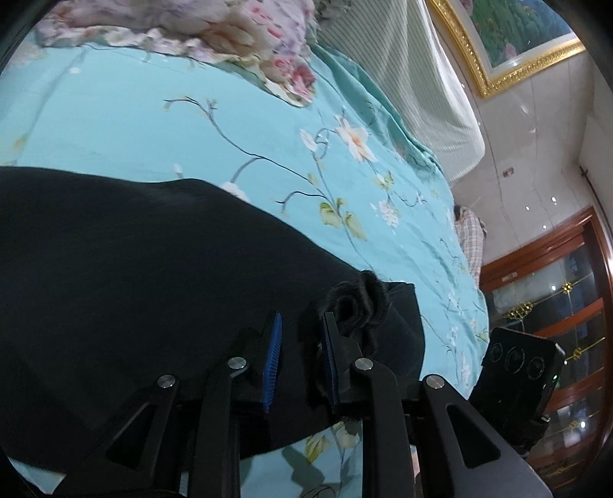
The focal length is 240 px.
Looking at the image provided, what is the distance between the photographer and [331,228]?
250mm

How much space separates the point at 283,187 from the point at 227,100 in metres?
0.12

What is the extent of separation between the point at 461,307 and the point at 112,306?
61.0cm

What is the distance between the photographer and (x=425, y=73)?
15.98 inches

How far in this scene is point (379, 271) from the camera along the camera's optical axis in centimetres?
28.8

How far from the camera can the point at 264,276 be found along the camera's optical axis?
5.57 inches

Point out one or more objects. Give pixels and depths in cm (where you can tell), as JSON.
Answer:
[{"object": "sheet", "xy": [192, 130], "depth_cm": 16.5}, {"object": "wooden glass-fronted cabinet", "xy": [556, 307]}]

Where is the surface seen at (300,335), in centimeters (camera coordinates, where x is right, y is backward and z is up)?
(0.0, -14.8, -5.1)

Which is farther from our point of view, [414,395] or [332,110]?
[332,110]

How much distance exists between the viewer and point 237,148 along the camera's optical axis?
0.20m

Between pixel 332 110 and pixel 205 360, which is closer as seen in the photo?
pixel 205 360

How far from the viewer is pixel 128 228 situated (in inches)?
3.61

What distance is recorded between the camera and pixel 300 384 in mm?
134

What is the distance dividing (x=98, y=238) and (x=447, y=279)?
567 mm

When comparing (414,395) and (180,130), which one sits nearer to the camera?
(414,395)

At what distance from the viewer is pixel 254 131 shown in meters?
0.22

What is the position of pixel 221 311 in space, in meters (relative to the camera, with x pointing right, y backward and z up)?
(-0.042, -0.117, -0.029)

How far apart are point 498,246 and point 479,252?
1.204ft
